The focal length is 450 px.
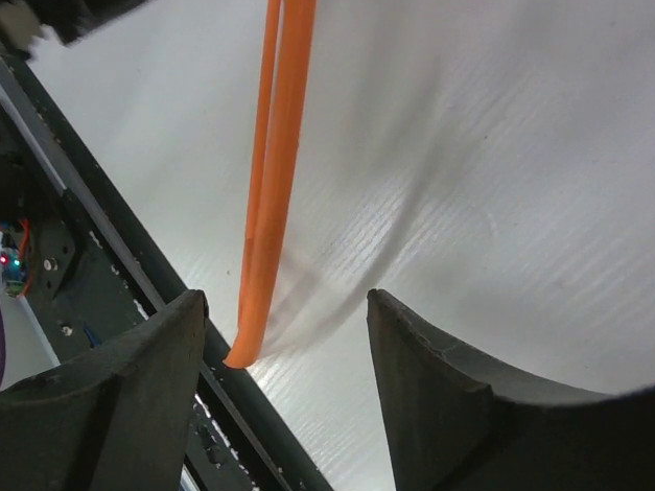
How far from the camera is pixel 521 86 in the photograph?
0.579 feet

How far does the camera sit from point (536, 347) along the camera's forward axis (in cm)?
18.1

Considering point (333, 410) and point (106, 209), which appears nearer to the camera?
point (333, 410)

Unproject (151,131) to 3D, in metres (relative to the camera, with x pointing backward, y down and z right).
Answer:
(-0.285, -0.074, -0.114)

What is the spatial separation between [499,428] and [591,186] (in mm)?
139

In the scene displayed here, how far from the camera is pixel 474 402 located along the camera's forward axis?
0.215 feet

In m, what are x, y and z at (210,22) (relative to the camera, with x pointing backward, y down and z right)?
(-0.253, -0.128, -0.067)

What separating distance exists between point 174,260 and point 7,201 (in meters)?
0.172

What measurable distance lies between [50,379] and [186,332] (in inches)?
1.78

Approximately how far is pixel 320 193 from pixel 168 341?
137 millimetres

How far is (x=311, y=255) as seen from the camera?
0.229 meters

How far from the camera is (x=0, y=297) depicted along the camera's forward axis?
403mm

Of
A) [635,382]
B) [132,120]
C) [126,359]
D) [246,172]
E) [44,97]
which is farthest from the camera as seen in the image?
[44,97]

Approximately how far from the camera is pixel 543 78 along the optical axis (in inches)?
6.80

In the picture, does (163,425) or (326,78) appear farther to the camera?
(326,78)

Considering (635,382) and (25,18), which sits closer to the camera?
(25,18)

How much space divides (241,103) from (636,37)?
6.82 inches

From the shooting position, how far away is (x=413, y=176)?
200 mm

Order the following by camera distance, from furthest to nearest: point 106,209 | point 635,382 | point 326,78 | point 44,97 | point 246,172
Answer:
point 44,97 → point 106,209 → point 246,172 → point 326,78 → point 635,382

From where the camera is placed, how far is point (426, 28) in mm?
192

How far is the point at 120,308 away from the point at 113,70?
0.167m

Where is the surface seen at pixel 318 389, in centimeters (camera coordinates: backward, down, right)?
(-23.3, 7.4, -0.5)

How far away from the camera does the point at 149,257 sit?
0.981ft
